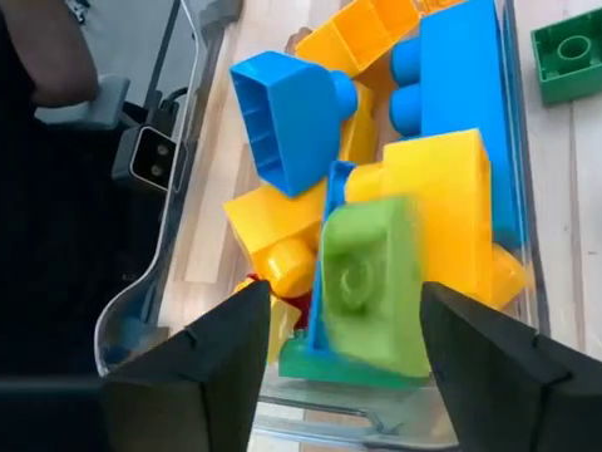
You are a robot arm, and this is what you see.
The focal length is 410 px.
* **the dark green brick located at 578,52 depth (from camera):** 0.193 m
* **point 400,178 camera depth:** 0.150 m
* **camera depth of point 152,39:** 2.272 m
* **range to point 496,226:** 0.151 m
